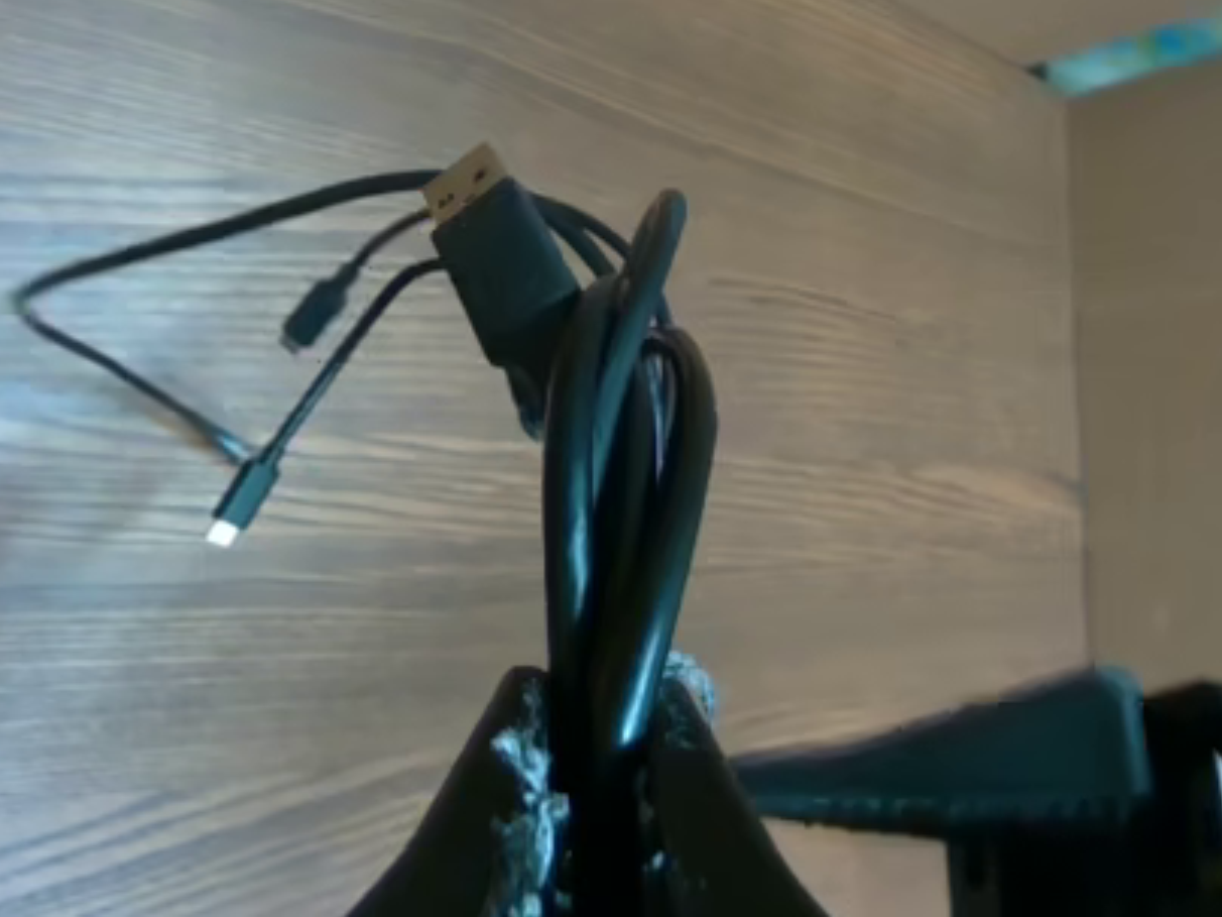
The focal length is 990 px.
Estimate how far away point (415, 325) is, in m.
0.526
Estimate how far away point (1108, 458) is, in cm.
90.7
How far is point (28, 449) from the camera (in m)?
0.413
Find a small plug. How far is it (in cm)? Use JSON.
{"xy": [243, 497], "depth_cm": 46.3}
